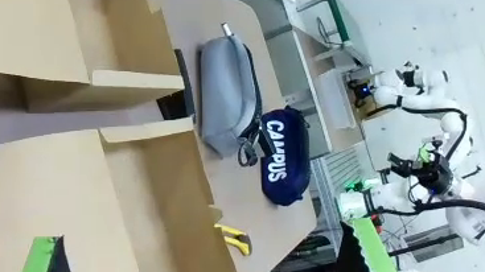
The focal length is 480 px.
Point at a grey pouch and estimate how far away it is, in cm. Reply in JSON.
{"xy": [229, 108], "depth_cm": 75.3}
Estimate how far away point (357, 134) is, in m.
2.816
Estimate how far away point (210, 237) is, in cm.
57.2
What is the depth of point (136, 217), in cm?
56.2
